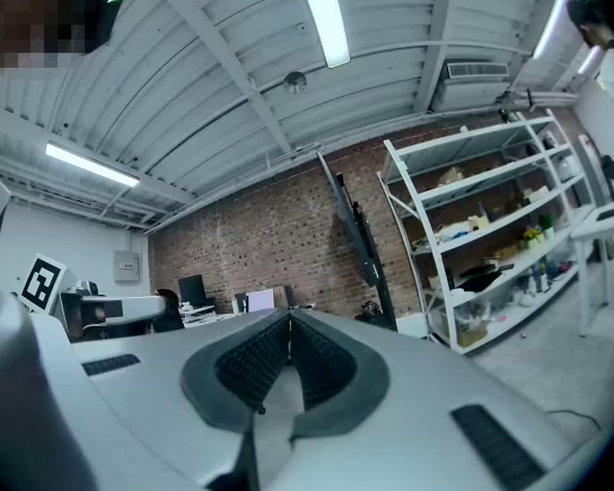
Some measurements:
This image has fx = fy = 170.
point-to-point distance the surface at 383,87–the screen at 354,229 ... 2.1 m
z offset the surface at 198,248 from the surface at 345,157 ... 0.5 m
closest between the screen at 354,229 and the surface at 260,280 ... The screen at 354,229
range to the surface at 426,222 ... 1.2 m
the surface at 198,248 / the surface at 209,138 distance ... 1.8 m
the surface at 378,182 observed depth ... 1.9 m
